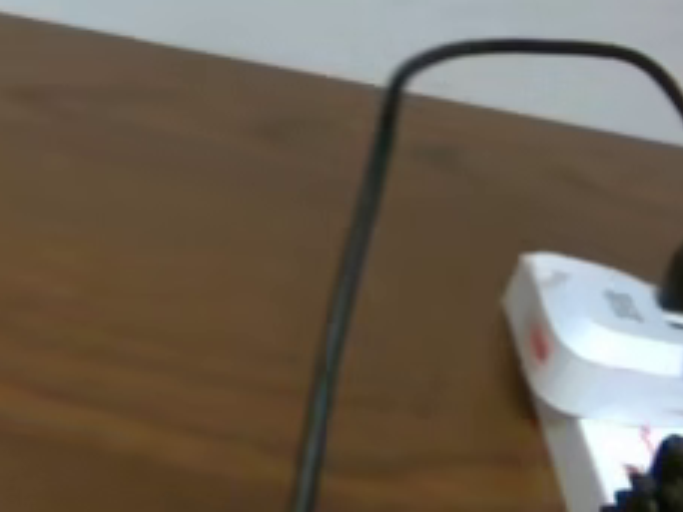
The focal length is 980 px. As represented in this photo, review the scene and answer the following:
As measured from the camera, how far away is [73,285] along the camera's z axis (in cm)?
38.2

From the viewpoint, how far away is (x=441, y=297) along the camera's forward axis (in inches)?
17.35

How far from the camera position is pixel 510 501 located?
1.158 ft

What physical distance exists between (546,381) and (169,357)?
133mm

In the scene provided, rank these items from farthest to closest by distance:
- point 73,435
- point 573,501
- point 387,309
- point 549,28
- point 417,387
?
point 549,28 > point 387,309 > point 417,387 > point 573,501 > point 73,435

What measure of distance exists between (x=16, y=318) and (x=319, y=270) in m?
0.138

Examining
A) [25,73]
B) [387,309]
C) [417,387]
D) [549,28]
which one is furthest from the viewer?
[549,28]

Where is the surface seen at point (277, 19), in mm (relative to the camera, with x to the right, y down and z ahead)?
(-41, -147, 604)

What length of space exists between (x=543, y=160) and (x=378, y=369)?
9.18 inches

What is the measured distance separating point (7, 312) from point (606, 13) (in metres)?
0.415

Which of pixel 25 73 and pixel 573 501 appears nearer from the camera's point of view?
pixel 573 501

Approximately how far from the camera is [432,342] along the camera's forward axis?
413 mm

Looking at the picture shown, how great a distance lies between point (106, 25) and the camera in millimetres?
599

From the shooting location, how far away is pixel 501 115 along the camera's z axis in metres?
0.619

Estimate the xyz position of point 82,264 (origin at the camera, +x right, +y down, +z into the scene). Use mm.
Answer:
(-108, 4, 394)

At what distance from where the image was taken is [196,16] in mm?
600

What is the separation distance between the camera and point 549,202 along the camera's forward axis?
53.7 cm

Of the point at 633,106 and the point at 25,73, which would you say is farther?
the point at 633,106

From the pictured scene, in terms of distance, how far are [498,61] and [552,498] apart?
337 mm

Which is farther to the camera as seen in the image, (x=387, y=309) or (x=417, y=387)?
(x=387, y=309)

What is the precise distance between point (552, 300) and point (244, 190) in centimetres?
16.9

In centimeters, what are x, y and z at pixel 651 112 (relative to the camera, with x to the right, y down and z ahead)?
(18.6, -9.1, 65.3)

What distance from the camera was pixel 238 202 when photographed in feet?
1.522
